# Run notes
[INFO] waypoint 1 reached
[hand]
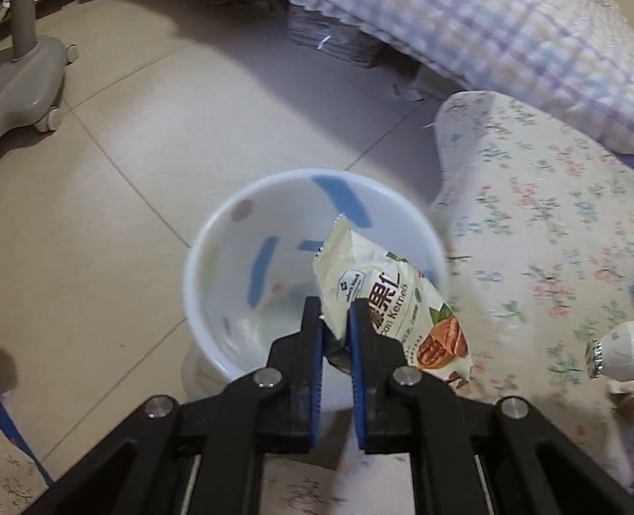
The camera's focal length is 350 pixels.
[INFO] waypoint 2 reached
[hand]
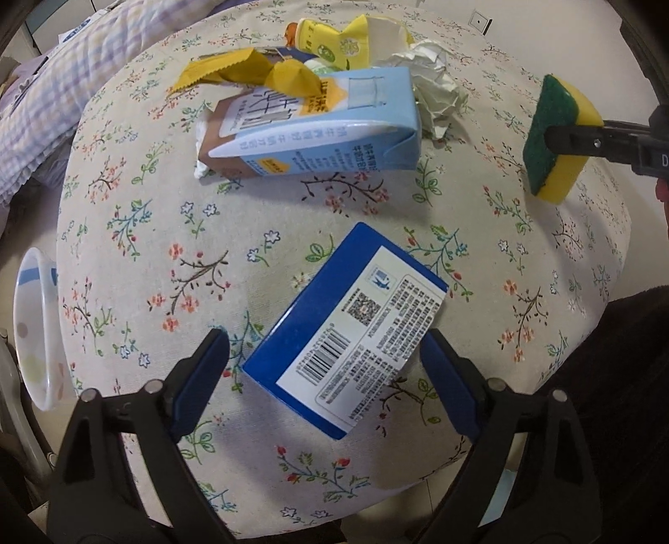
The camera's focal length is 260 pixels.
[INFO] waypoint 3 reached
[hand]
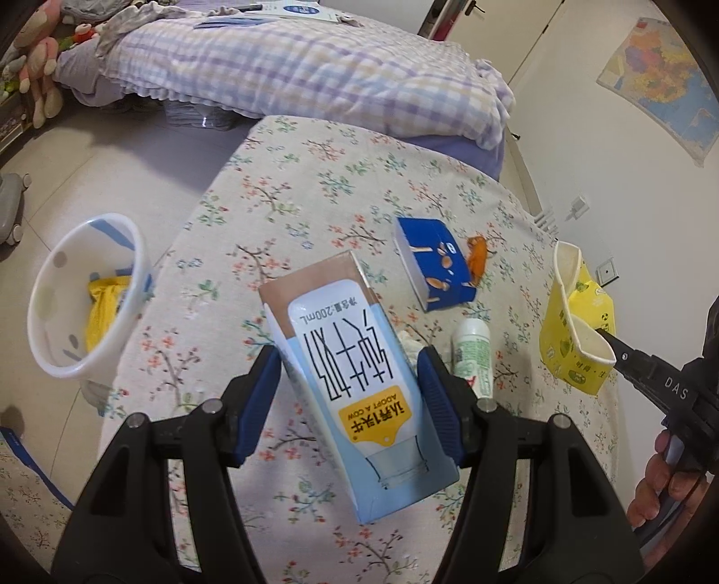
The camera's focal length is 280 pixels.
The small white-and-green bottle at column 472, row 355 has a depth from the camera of 22.2 centimetres.
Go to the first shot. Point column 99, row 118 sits 63.2 centimetres from the camera.
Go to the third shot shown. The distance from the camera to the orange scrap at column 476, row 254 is 30.2 centimetres.
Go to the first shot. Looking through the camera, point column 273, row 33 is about 87.0 centimetres away.
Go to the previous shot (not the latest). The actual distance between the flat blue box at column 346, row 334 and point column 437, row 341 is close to 3.9 centimetres.
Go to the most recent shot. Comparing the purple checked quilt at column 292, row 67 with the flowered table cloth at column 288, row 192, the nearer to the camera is the flowered table cloth.
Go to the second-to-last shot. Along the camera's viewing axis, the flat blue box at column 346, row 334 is 10.7 centimetres out.
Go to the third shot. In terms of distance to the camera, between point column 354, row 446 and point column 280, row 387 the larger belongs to point column 280, row 387.
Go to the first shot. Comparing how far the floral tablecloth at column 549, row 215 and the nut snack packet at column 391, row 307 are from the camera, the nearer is the nut snack packet.
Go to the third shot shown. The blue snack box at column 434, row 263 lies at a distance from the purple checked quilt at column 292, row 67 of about 44.7 centimetres.
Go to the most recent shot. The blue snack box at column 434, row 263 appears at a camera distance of 27.1 centimetres.
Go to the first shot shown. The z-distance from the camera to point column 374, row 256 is 13.5 centimetres.
